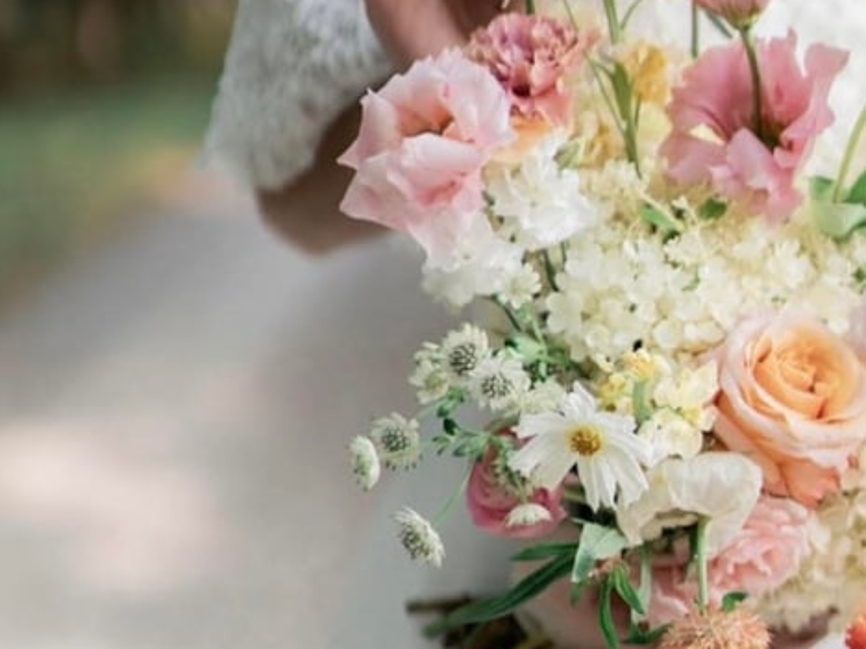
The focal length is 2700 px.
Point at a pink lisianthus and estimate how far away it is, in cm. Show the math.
Pixel: (428, 150)
Edges: (395, 228), (465, 58)
Span in pixels = √((465 - 395)² + (228 - 58)²) = 184 px
Physical span ≈ 7.4 cm
Depth = focal length · physical span / span in pixels = 2700 · 7.4 / 184 = 108.6 cm
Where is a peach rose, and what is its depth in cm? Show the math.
Pixel: (796, 404)
Edges: (757, 317), (835, 490)
Span in pixels = √((835 - 757)² + (490 - 317)²) = 190 px
Physical span ≈ 7.6 cm
Depth = focal length · physical span / span in pixels = 2700 · 7.6 / 190 = 108.0 cm
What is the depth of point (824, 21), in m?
1.349
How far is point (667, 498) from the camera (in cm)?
107.5
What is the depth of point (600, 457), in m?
1.056
